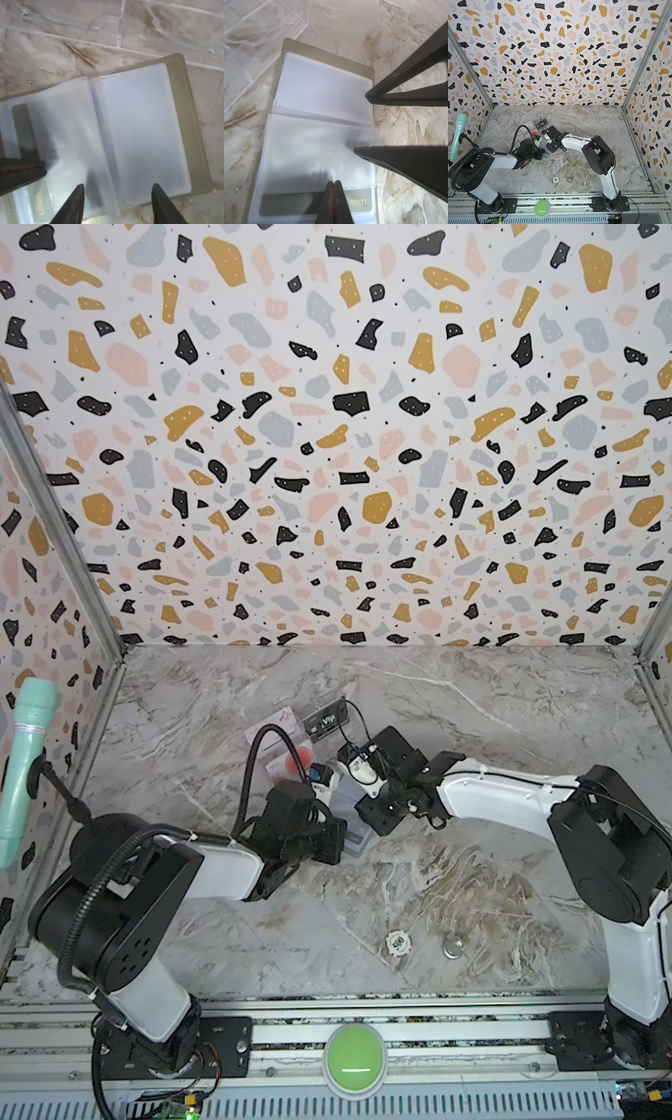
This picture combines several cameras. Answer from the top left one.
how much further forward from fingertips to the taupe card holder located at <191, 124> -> 0.039 meters.
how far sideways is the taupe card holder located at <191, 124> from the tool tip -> Right 0.062 meters.
